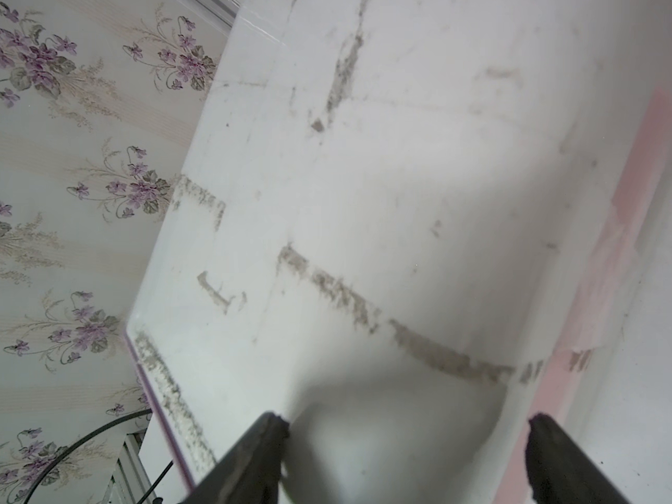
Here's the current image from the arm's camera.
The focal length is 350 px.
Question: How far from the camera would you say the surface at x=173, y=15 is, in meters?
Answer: 0.604 meters

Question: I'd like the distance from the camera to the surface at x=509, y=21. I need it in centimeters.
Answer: 7.3 centimeters

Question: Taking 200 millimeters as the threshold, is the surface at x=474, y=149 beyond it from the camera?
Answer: no

